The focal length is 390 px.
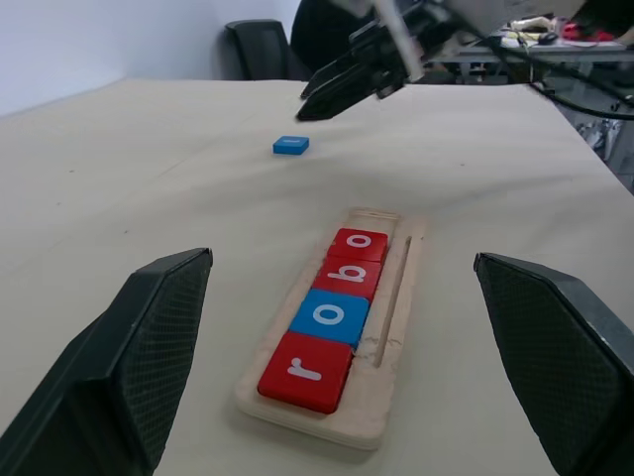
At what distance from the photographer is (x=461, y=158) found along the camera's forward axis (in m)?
0.383

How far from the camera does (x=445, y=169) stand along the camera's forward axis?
35.9cm

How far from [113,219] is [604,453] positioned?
0.327m

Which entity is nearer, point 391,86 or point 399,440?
point 399,440

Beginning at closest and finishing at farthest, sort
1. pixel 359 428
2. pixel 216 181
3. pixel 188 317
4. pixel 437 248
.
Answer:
pixel 188 317
pixel 359 428
pixel 437 248
pixel 216 181

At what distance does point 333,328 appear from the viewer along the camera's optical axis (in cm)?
17.8

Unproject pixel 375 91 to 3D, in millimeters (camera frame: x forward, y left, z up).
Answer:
(314, -47, 121)

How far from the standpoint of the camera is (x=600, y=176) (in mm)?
344

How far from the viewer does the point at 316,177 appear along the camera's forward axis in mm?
354

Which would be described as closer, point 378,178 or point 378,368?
point 378,368

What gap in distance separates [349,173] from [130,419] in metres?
0.317

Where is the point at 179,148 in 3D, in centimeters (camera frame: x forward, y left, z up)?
(44.6, 15.9, 10.7)

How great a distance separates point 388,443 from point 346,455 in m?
0.017

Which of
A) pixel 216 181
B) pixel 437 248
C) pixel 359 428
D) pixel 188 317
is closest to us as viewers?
pixel 188 317

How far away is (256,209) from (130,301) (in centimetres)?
24.5

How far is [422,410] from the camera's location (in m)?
0.162

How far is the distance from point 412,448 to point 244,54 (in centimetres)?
115.9

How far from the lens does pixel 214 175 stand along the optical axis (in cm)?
37.4

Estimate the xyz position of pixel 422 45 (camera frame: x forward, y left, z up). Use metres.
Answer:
(0.285, -0.077, 0.145)

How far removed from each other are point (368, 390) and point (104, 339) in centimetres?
11.3

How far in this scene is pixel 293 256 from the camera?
256 millimetres

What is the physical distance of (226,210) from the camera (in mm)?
311

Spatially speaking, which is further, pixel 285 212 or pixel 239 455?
pixel 285 212
